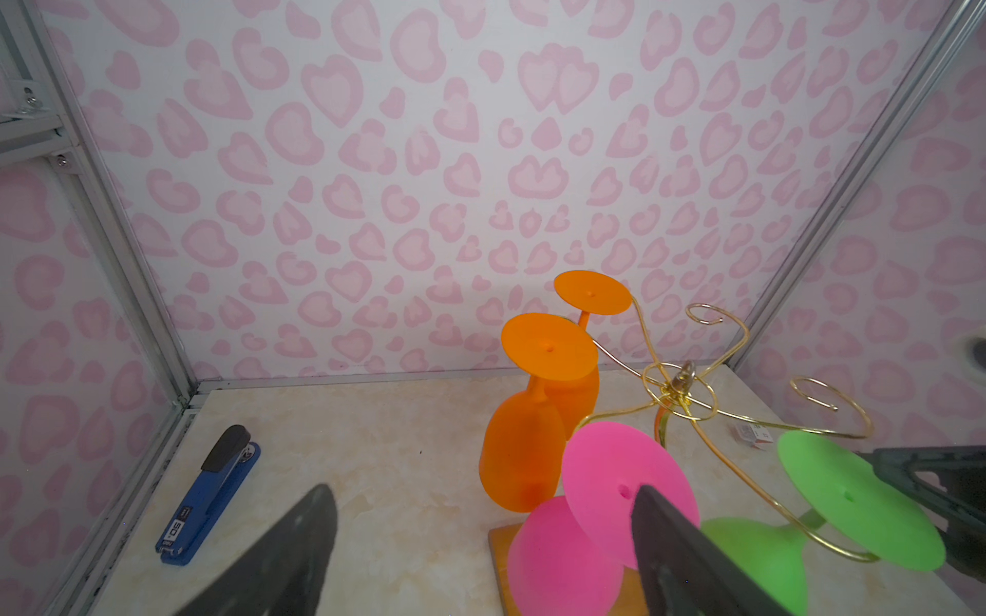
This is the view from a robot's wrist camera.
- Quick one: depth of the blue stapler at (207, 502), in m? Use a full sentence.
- The distance between the lens and the blue stapler at (207, 502) is 0.435 meters.
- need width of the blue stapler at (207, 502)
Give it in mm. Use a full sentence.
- The true width of the blue stapler at (207, 502) is 51 millimeters.
